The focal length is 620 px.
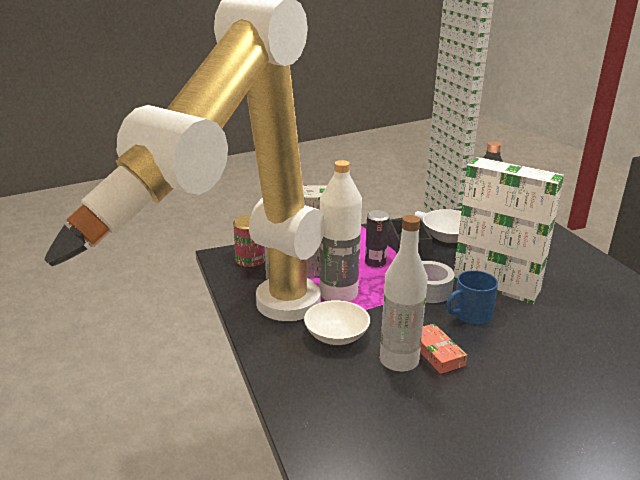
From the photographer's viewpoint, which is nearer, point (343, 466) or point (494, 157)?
point (343, 466)

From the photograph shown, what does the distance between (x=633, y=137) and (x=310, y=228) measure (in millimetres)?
4123

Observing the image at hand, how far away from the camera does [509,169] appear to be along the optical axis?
130.7cm

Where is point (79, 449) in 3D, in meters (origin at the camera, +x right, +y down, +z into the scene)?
(-0.840, 0.731, 2.173)

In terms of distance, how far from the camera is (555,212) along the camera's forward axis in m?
1.310

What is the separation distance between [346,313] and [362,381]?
19.3 centimetres

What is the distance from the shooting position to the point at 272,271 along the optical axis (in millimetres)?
1300

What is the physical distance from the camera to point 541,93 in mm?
5192

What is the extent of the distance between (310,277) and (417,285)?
16.63 inches

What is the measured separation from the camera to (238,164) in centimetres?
462.9

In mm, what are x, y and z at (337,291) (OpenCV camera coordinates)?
(38, 113, 1362)

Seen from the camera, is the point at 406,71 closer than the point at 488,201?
No

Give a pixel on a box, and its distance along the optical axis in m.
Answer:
(508, 225), 1.336 m

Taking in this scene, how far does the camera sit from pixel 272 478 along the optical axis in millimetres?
2070

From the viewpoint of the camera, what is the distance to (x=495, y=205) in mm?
1334

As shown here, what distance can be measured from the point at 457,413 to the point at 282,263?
44.9cm

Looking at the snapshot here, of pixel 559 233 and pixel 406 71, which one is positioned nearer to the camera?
pixel 559 233

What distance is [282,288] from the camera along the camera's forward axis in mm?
1304

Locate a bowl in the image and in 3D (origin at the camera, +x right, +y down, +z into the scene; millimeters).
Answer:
(443, 224), at (337, -42, 1697)
